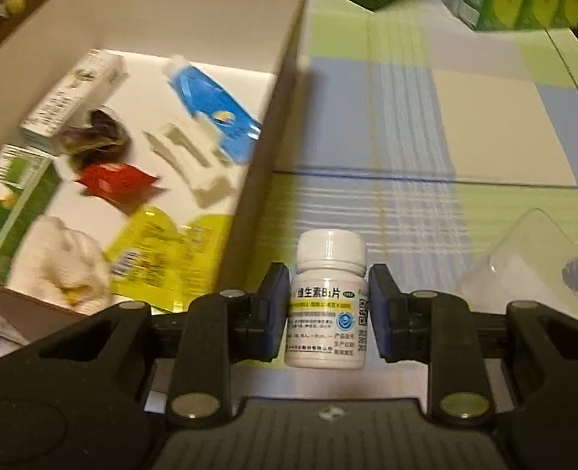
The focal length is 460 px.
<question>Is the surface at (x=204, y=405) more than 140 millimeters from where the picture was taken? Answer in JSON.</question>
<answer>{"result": false}</answer>
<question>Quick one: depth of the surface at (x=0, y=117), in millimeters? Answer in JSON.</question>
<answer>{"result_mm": 335}</answer>
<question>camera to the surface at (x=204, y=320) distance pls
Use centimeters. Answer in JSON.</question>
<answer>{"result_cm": 9.7}</answer>
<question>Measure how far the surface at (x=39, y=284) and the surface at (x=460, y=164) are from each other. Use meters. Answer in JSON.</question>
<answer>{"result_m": 0.372}</answer>
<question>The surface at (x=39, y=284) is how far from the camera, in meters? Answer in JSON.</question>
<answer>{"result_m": 0.260}</answer>
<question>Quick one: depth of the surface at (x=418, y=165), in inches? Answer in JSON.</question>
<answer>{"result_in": 16.3}</answer>
